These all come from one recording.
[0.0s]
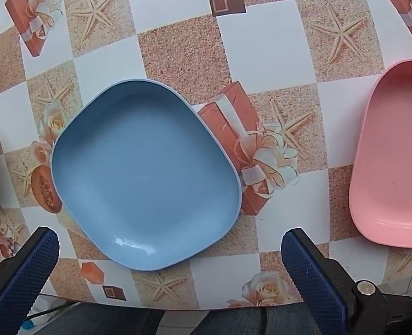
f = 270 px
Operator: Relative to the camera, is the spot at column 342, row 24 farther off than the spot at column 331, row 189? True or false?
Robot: False
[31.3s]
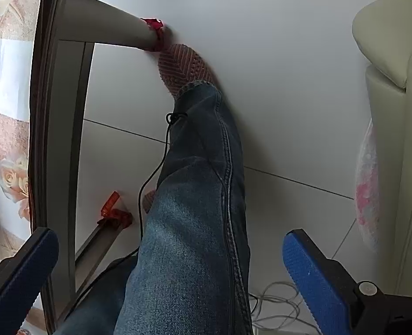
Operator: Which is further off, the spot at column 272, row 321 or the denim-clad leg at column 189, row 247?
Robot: The spot at column 272, row 321
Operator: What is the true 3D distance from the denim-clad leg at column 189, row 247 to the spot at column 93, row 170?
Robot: 64.8 centimeters
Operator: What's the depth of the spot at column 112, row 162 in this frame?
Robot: 78.5 centimeters
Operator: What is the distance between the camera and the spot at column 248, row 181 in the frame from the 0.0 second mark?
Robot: 21.1 centimeters
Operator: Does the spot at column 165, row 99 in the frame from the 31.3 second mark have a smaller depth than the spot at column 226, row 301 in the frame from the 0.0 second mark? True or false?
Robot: False
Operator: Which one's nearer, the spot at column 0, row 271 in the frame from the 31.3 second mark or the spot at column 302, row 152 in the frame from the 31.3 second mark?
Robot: The spot at column 0, row 271 in the frame from the 31.3 second mark
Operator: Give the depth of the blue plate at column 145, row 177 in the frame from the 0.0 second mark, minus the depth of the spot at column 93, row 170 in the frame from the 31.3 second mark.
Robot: -58.1 centimeters
